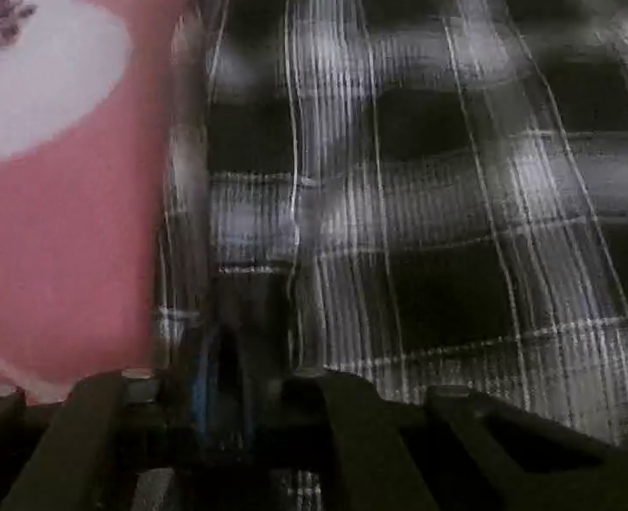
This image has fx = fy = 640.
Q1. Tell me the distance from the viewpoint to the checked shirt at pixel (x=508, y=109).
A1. 18 centimeters

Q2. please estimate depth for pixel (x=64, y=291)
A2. 17 centimeters

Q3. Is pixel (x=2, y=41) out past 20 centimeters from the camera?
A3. Yep

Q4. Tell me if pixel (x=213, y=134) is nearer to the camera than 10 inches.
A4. Yep

